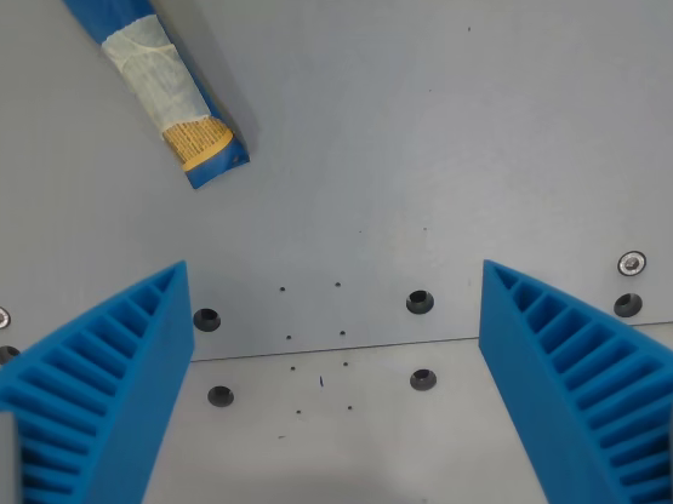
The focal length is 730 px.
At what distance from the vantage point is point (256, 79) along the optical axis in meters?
0.418

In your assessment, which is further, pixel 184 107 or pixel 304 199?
pixel 304 199

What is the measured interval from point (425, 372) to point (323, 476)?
114 mm

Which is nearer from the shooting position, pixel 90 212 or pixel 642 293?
pixel 90 212

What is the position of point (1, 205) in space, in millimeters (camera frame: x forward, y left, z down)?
(445, 202, -28)

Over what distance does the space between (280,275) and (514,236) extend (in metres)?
0.150

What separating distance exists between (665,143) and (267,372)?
28.9 cm

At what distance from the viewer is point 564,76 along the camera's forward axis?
0.421 meters

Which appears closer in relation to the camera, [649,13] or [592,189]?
[649,13]

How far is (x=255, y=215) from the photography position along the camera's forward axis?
452 millimetres

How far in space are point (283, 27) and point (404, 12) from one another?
0.218 ft

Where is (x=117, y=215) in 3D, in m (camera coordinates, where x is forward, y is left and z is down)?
(0.450, 0.135, -0.023)

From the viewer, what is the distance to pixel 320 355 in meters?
0.494

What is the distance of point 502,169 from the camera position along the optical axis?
442 mm

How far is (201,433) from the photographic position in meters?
0.518

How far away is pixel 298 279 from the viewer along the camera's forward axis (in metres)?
0.470

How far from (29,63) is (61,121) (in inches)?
1.37

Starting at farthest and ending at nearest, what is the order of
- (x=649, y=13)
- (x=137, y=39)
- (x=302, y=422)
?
(x=302, y=422)
(x=649, y=13)
(x=137, y=39)

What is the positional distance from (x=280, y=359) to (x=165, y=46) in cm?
21.7

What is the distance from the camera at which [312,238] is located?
45.8 centimetres

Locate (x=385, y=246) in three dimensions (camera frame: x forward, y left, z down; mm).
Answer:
(462, -31, -3)

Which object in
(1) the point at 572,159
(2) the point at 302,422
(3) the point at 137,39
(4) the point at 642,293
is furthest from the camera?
(2) the point at 302,422

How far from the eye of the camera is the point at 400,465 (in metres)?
0.532
